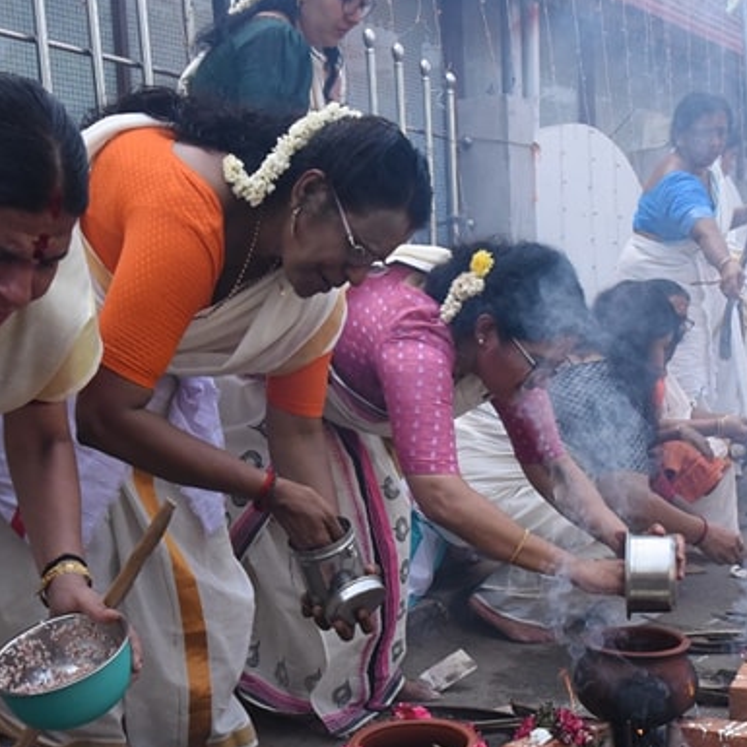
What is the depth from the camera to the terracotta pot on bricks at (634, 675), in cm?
335.9
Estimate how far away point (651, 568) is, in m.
3.400
